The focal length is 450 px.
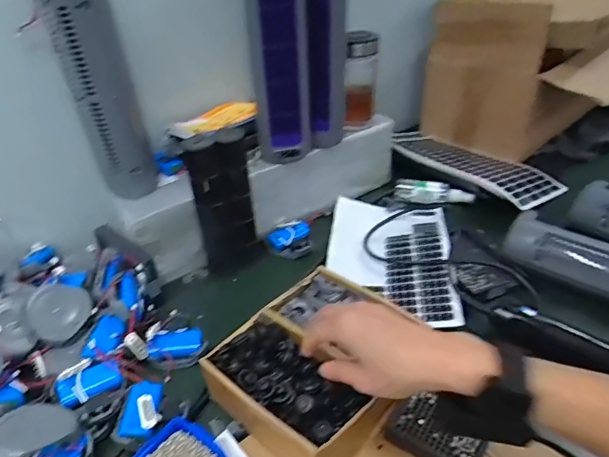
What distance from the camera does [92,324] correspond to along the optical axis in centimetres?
57.0

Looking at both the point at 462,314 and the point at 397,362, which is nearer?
the point at 397,362

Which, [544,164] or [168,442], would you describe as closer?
[168,442]

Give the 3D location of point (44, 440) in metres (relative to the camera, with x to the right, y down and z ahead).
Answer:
(-0.253, 0.205, 0.410)

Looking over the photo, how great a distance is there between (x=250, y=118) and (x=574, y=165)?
0.705 metres

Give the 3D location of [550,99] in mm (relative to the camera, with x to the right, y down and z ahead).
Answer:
(430, -226, 846)

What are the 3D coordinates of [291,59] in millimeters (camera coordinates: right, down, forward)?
(-19, -236, 647)

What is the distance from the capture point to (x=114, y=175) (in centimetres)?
64.1

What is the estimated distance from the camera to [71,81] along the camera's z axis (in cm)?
58.8

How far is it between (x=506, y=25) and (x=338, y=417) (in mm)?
715

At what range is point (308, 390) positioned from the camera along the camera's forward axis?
475 millimetres

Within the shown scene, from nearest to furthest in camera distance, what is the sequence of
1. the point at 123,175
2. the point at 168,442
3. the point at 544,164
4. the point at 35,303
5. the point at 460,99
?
the point at 168,442
the point at 35,303
the point at 123,175
the point at 460,99
the point at 544,164

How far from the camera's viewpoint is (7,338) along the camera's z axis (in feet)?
1.704

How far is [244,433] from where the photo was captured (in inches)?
18.56

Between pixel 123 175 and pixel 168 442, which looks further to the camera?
pixel 123 175

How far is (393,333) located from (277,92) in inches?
17.00

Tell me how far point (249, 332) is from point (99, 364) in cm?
17.8

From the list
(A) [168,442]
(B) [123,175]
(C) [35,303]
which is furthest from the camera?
(B) [123,175]

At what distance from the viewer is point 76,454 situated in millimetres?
423

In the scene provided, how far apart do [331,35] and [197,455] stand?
0.570 meters

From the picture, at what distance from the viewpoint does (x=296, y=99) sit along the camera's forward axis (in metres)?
0.679

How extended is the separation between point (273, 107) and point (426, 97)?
439 mm

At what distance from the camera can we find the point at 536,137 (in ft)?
2.949
